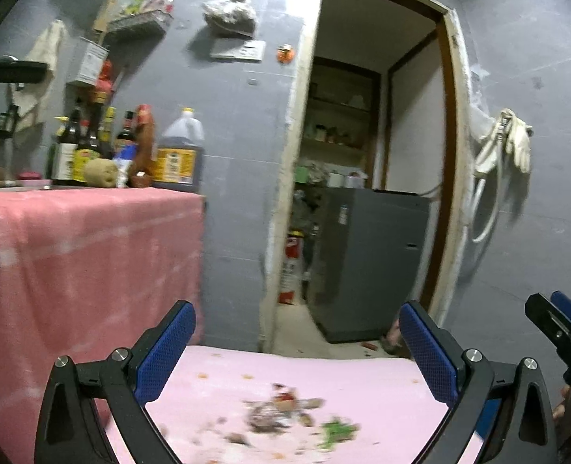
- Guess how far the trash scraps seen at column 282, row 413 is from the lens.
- 8.9 in
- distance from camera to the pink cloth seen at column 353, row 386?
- 12.1 in
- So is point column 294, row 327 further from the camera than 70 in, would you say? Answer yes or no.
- no
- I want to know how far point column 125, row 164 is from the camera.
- 19.9 in
